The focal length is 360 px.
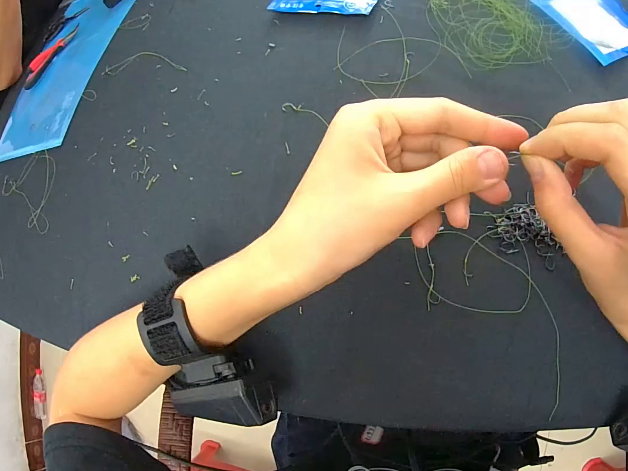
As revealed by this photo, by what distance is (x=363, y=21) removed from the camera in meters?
0.278

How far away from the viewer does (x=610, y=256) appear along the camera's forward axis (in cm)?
11.7

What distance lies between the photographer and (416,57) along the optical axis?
0.257 m

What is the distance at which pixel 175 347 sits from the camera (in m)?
0.168

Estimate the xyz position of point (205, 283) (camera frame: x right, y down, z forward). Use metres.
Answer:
(-0.053, 0.022, 0.168)

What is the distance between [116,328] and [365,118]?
18.2 centimetres

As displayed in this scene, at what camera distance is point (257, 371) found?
0.742 feet

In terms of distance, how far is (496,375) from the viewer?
0.631 ft

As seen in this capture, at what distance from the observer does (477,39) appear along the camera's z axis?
250 millimetres

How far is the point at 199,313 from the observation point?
168mm

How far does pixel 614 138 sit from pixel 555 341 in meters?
0.148

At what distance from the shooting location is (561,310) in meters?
0.190

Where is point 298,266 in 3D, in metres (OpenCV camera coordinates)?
(-0.007, 0.013, 0.151)

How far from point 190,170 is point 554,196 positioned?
25.1 centimetres

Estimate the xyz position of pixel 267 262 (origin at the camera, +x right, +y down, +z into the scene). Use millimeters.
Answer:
(-20, 11, 155)
